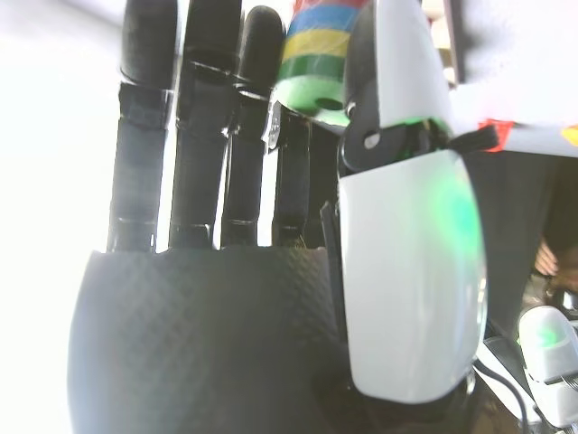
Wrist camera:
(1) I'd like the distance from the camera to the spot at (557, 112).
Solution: approximately 317mm
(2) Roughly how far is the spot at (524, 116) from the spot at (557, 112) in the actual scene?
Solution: approximately 40mm
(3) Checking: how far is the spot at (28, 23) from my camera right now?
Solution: approximately 234mm
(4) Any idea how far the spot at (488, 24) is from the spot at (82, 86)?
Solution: approximately 360mm
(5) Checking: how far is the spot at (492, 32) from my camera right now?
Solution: approximately 181mm
